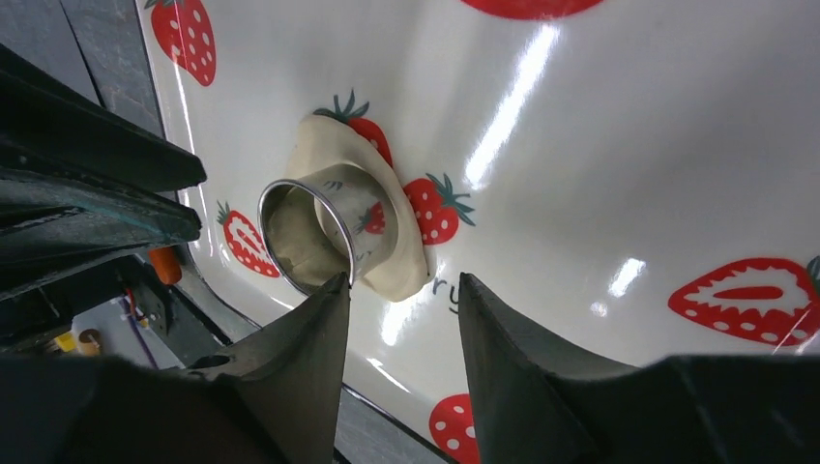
Q1. Could you work out how far sideways the hand needs to shift to line up with the pale dough? Roughly is fine. Reply in plain English.
A1. 37 mm to the left.

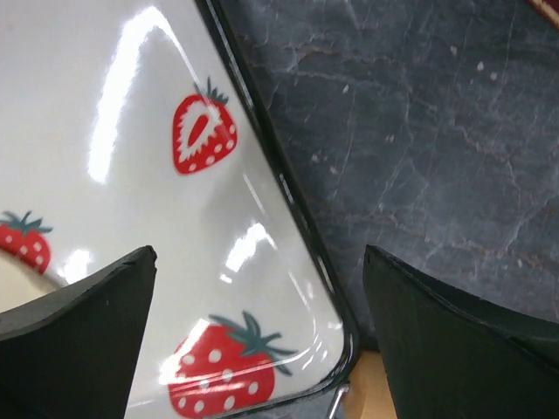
Q2. Could you work out how far sideways the hand needs to shift to line up with the white strawberry-print tray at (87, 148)? Roughly is fine. Reply in plain English.
A2. 82 mm to the left.

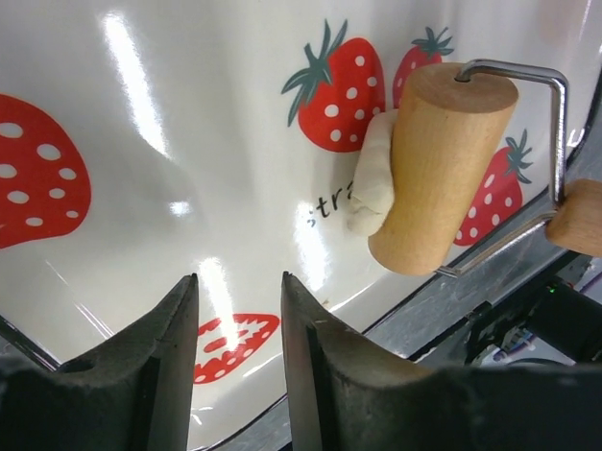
Q3. Could you work out how far sideways the hand needs to shift to line up with the wooden roller at (455, 114)? Roughly is fine. Reply in plain English.
A3. 79 mm to the right.

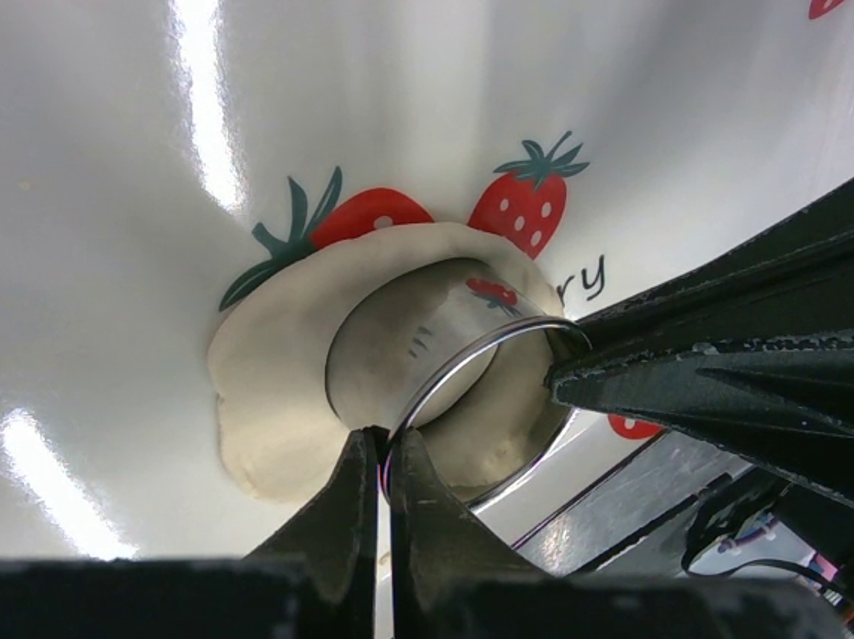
Q4. Could you work out how far sideways the hand needs to shift to line up with the pale dough at (280, 431)? Roughly is fine. Reply in plain English.
A4. 27 mm to the left.

